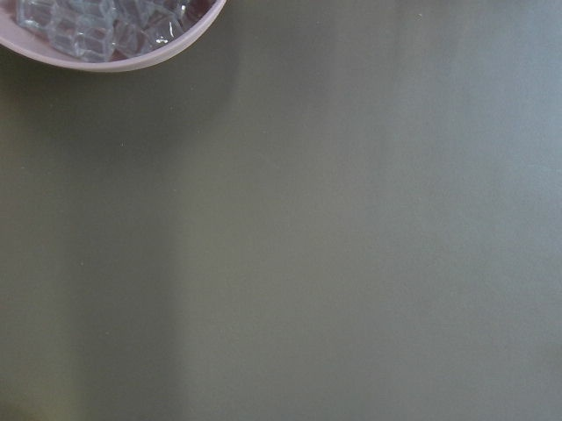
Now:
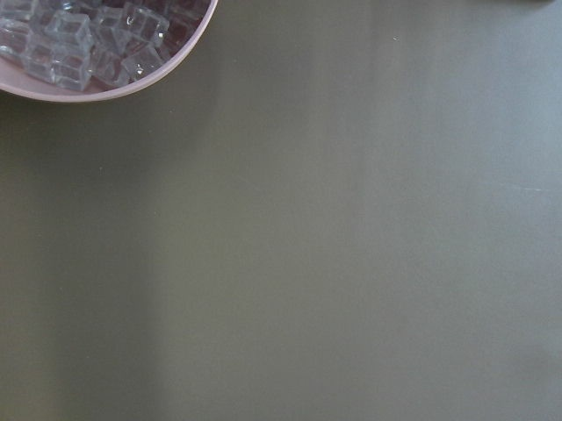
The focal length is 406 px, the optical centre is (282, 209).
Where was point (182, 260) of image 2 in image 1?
[201, 238]
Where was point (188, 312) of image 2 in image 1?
[207, 291]
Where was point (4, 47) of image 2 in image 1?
[31, 22]
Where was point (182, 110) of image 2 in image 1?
[203, 87]
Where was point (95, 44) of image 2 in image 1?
[118, 18]
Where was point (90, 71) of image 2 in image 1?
[114, 44]
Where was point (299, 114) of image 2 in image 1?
[320, 91]
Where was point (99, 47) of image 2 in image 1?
[122, 21]
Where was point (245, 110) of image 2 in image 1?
[266, 87]
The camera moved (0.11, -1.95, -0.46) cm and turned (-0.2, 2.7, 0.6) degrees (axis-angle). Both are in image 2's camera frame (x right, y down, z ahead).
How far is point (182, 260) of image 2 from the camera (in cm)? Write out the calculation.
Same point in image 1: (201, 238)
Lens distortion: small
Without the rotation = (201, 238) rotated by (0.2, -2.7, -0.6) degrees = (181, 238)
Shift in y = 238 - 260 = -22 px
Pixels from centre = 238 - 209 = 29 px
Depth = (focal length · move down - pixels from centre · move ahead) / shift = (406 · (-1.95) - 29 · (-0.46)) / (-22) = (-791.7 - (-13.34)) / (-22) = -778.36 / (-22) = 35.4 cm
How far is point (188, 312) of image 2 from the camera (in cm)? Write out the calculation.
Same point in image 1: (207, 291)
Lens distortion: small
Without the rotation = (207, 291) rotated by (0.2, -2.7, -0.6) degrees = (188, 291)
Shift in y = 291 - 312 = -21 px
Pixels from centre = 291 - 209 = 82 px
Depth = (focal length · move down - pixels from centre · move ahead) / shift = (406 · (-1.95) - 82 · (-0.46)) / (-21) = (-791.7 - (-37.72)) / (-21) = -753.98 / (-21) = 35.9 cm
